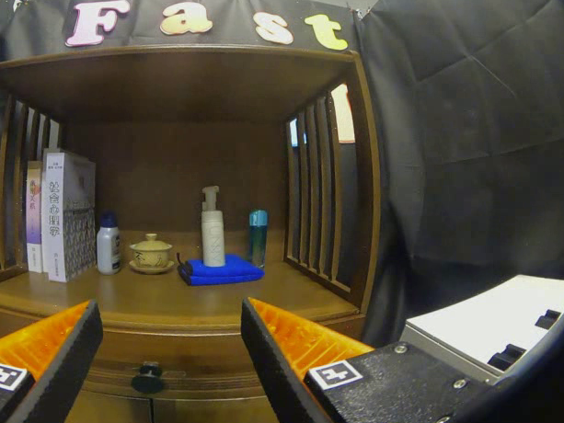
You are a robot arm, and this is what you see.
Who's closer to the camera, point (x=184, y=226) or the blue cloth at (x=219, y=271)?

the blue cloth at (x=219, y=271)

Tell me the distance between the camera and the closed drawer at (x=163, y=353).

around 304 mm

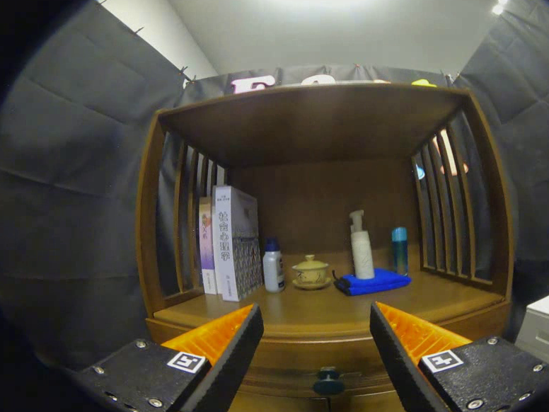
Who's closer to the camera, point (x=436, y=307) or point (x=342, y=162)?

point (x=436, y=307)

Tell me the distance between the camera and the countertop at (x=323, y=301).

around 375 mm

